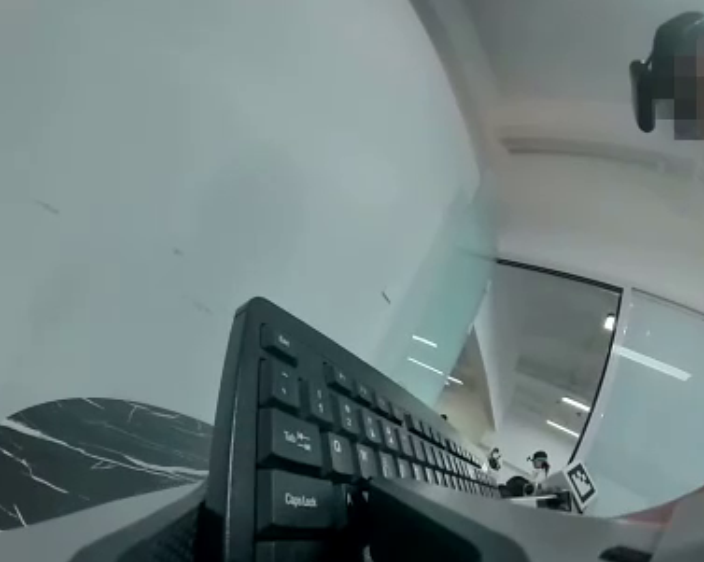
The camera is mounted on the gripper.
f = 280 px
Depth reading at the keyboard near (329, 490)? A rough figure will do. Spell it out.
=> ninety millimetres
Measured from the camera, is the spot at (51, 243) farther than the spot at (338, 129)? (yes/no)
=> no
How much depth separates the spot at (126, 437) from the spot at (394, 252)? A rough figure will do. Spell it out.
=> eight hundred sixty-nine millimetres
